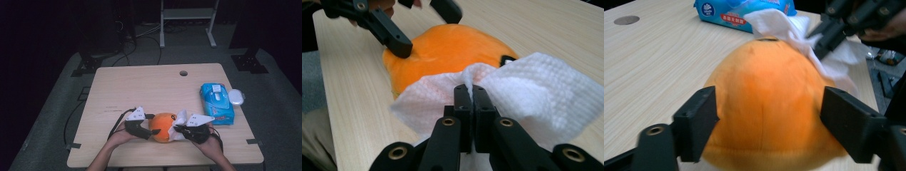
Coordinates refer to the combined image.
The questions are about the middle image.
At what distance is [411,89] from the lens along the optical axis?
0.109 m

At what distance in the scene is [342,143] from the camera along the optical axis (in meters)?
0.168

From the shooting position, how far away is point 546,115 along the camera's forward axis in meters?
0.094

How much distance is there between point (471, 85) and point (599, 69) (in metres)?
0.259

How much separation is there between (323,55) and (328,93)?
9.7cm

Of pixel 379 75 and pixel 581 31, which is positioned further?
pixel 581 31

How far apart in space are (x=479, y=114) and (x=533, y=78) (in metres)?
0.053

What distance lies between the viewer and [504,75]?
107mm

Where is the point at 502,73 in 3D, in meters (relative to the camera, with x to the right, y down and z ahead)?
(0.034, -0.009, 0.107)

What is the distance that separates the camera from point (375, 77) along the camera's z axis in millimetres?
231

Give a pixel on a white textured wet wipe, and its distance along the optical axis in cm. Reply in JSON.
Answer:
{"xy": [516, 88], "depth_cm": 9.9}

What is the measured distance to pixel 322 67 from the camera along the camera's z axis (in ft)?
0.802

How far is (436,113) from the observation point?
11.5 cm

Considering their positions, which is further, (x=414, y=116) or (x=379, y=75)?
(x=379, y=75)

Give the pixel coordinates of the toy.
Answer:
(452, 50)

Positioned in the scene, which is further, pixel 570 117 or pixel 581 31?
pixel 581 31

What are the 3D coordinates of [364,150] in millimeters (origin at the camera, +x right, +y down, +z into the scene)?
(-93, 69, 163)

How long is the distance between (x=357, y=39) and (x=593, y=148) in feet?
1.273

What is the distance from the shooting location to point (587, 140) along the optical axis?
171 mm
